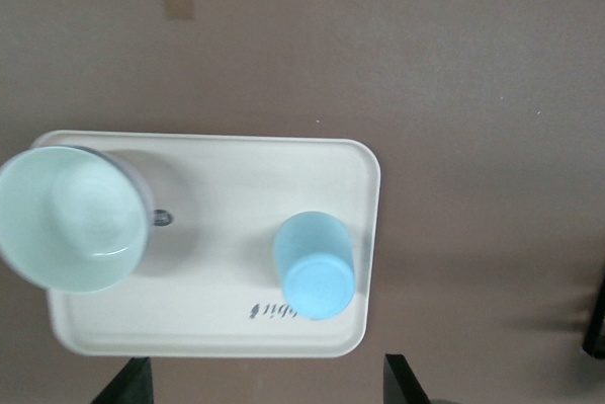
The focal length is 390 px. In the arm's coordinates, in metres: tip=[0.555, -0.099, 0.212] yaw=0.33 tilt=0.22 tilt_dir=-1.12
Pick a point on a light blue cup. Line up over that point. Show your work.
Light blue cup: pixel (313, 245)
Spot straight below the gripper: (276, 214)
Offset right in the picture ≈ 0.028 m
Offset up in the picture ≈ -0.004 m
Picture right, in the arm's axes = (cos(yaw), sin(yaw)) = (cos(0.33), sin(0.33)) = (0.946, 0.324)
Picture up, in the arm's axes = (-sin(yaw), cos(yaw)) = (-0.324, 0.946)
Move = offset right · picture right + offset up · picture up = 0.028 · (0.946, 0.324) + (-0.004) · (-0.324, 0.946) = (0.028, 0.005) m
New position = tip + move = (0.555, -0.099) + (0.028, 0.005) = (0.583, -0.094) m
Length of the move = √(0.028² + 0.005²) = 0.028 m
Lined up before moving (within 0.02 m)? 0.028 ≥ 0.02, so no
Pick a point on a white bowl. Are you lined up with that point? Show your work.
White bowl: pixel (70, 215)
Spot straight below the gripper: (276, 214)
Offset right in the picture ≈ -0.179 m
Offset up in the picture ≈ 0.011 m
Picture right, in the arm's axes = (cos(yaw), sin(yaw)) = (cos(0.33), sin(0.33)) = (0.946, 0.324)
Picture up, in the arm's axes = (-sin(yaw), cos(yaw)) = (-0.324, 0.946)
Move = offset right · picture right + offset up · picture up = -0.179 · (0.946, 0.324) + 0.011 · (-0.324, 0.946) = (-0.173, -0.048) m
New position = tip + move = (0.555, -0.099) + (-0.173, -0.048) = (0.382, -0.147) m
Length of the move = √((-0.173)² + (-0.048)²) = 0.180 m
Lined up (within 0.02 m)? 0.180 ≥ 0.02, so no
